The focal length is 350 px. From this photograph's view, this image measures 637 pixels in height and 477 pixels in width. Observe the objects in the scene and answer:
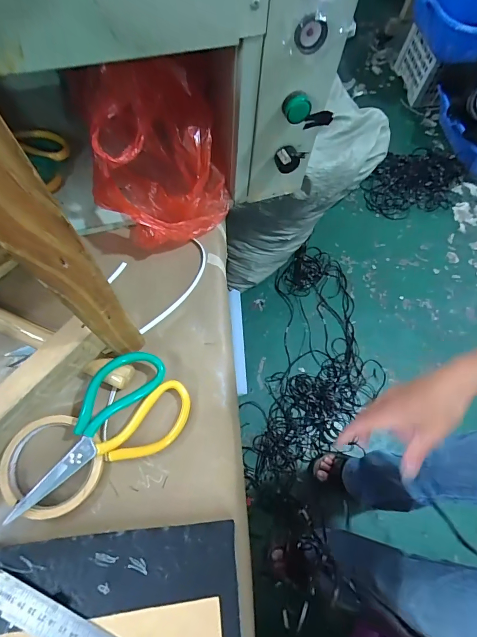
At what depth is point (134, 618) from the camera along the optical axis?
0.941ft

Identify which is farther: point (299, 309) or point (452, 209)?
point (452, 209)

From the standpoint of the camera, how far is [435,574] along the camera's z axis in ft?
1.649

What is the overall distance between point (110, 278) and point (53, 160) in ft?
0.657

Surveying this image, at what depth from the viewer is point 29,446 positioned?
0.356 meters

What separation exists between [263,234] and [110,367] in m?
0.783

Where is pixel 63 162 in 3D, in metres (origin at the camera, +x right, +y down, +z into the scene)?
(-0.244, -0.217, 0.481)

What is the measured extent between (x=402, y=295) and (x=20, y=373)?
1204 mm

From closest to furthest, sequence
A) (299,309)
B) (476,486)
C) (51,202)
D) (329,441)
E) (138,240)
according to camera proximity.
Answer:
(51,202), (138,240), (476,486), (329,441), (299,309)

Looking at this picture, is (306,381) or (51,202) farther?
(306,381)

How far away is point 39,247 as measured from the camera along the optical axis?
0.190 meters

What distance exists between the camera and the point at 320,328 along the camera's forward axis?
1166 mm

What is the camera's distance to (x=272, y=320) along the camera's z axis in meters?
1.174

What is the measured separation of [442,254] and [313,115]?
43.81 inches

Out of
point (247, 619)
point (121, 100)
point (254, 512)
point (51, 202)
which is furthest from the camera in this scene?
point (254, 512)

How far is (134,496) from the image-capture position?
1.129 feet

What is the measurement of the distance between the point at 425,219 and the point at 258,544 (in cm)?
126.1

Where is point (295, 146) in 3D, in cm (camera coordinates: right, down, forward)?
(6.9, -20.9, 42.1)

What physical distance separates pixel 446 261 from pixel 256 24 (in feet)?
4.062

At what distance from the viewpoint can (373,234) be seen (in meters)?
1.304

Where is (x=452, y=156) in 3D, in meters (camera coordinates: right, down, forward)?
(0.863, -0.653, 1.394)

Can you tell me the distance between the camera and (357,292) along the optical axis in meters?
1.226

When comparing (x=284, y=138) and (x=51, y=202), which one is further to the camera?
(x=284, y=138)
